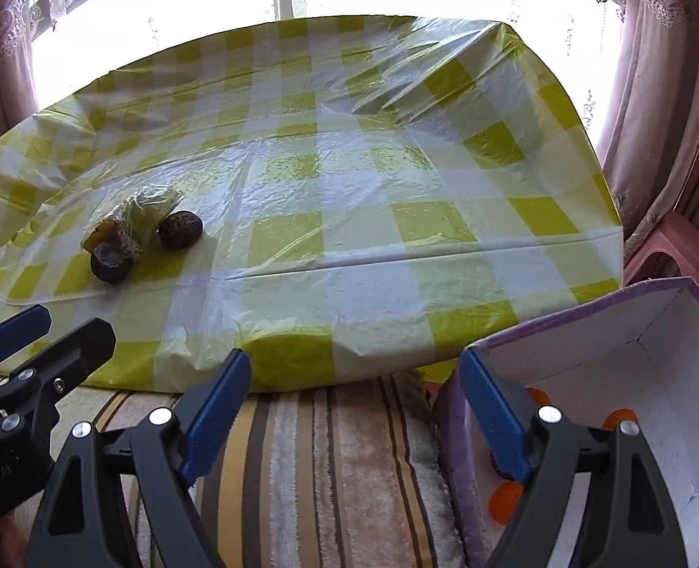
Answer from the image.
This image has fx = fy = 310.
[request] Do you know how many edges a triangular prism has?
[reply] Nine edges
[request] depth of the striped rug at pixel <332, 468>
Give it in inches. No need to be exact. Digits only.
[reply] 5
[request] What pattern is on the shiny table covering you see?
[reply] Yellow-green and white checks
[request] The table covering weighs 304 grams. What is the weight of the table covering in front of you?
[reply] The table covering weighs 304 grams.
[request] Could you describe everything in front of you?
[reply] A table with a shiny checked plastic cover stands by a bright window with curtains, and two dark round items and a clear plastic bag lie on it. Striped fabric is below the table, and to the right is a white box with purple edges holding some orange round objects. Black gripper parts with blue pads are in the foreground.
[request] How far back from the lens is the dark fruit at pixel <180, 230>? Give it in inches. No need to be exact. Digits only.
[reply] 9
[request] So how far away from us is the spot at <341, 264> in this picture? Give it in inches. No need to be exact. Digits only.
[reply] 8
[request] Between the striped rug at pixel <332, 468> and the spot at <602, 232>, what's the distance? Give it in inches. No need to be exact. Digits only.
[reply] 12
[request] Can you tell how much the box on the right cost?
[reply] No, I can't tell its price from this photo.
